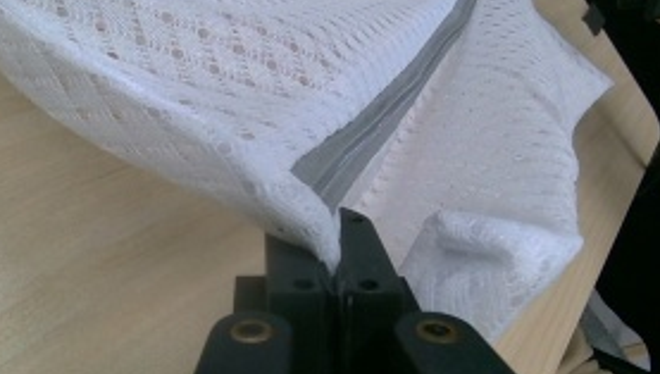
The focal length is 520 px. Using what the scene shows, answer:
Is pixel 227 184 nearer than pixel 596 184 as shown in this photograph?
Yes

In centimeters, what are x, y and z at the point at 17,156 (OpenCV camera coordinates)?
(-8.1, -0.8, 12.5)

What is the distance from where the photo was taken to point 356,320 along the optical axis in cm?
7.8

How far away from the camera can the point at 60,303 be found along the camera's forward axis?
0.12 metres

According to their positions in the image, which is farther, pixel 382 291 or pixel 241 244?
pixel 241 244

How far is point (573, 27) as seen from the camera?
1.521 ft

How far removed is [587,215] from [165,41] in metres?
0.29

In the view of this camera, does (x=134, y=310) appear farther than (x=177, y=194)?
No

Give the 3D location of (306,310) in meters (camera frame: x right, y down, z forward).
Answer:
(-0.004, 0.019, 0.079)

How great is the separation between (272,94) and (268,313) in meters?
0.11

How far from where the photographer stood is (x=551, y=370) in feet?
0.84

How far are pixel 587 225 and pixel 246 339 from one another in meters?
0.32

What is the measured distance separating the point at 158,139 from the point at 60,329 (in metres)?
0.06

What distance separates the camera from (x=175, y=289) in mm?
141

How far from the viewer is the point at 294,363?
7.8 centimetres

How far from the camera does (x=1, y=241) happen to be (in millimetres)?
115

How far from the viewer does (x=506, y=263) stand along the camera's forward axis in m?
0.13
